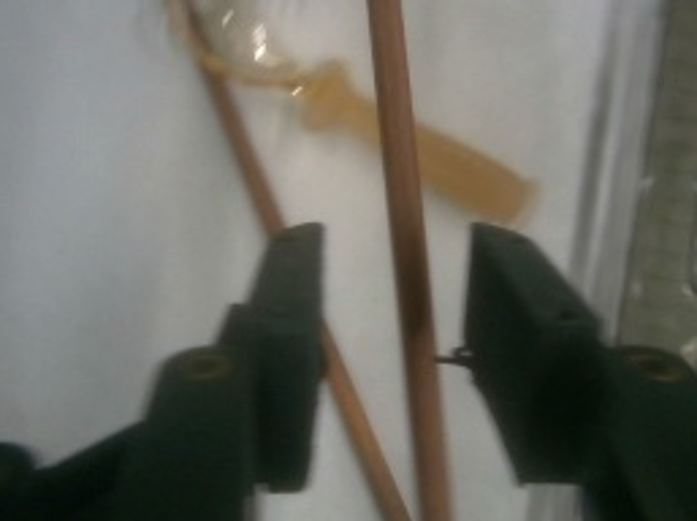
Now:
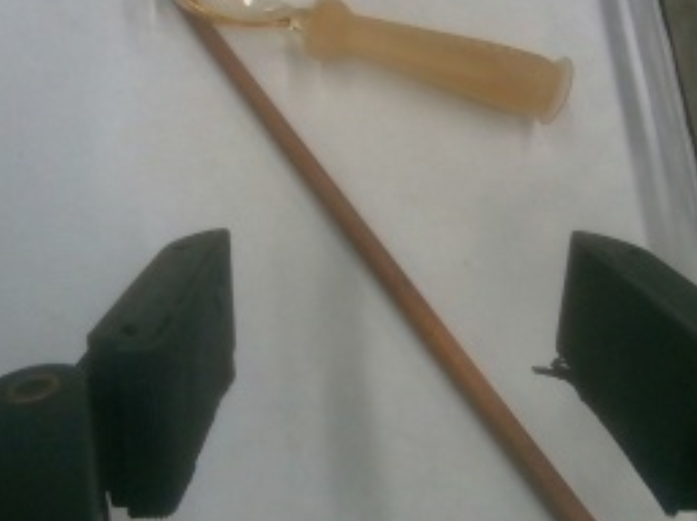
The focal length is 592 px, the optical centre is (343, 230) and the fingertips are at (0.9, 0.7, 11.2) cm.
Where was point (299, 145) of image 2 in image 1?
[271, 205]
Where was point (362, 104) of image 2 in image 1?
[341, 174]
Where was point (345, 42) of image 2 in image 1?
[340, 117]
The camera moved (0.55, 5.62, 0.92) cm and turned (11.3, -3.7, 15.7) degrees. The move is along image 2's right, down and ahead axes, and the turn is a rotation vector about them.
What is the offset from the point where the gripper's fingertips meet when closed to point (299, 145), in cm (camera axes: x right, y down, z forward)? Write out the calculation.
In image 1: (271, 205)
Lens distortion: small
Without the rotation = (271, 205) rotated by (-11.3, 3.7, -15.7) degrees = (320, 336)
Shift in y = 336 - 145 = 191 px
Pixels from centre = 336 - 230 = 106 px
Depth = (focal length * move down - pixels from centre * move ahead) / shift = (592 * 5.62 - 106 * 0.92) / 191 = (3327.04 - 97.52) / 191 = 3229.52 / 191 = 16.9 cm
Right of the camera = (x - centre x) * depth / focal length = (299 - 343) * 16.9 / 592 = -1.3 cm
Down from the camera = (y - centre y) * depth / focal length = (145 - 230) * 16.9 / 592 = -2.4 cm
Offset = (right, down, depth) - fingertips = (-1.3, -2.4, 16.9) - (0.9, 0.7, 11.2) = (-2.2, -3.1, 5.7) cm
Between the fingers? no
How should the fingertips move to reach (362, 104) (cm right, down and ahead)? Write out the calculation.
In image 1: (341, 174)
Lens distortion: small
Without the rotation = (341, 174) rotated by (-11.3, 3.7, -15.7) degrees = (380, 287)
Shift in y = 287 - 104 = 183 px
Pixels from centre = 287 - 230 = 57 px
Depth = (focal length * move down - pixels from centre * move ahead) / shift = (592 * 5.62 - 57 * 0.92) / 183 = (3327.04 - 52.44) / 183 = 3274.6 / 183 = 17.9 cm
Right of the camera = (x - centre x) * depth / focal length = (362 - 343) * 17.9 / 592 = 0.6 cm
Down from the camera = (y - centre y) * depth / focal length = (104 - 230) * 17.9 / 592 = -3.8 cm
Offset = (right, down, depth) - fingertips = (0.6, -3.8, 17.9) - (0.9, 0.7, 11.2) = (-0.3, -4.5, 6.7) cm
Between the fingers? no
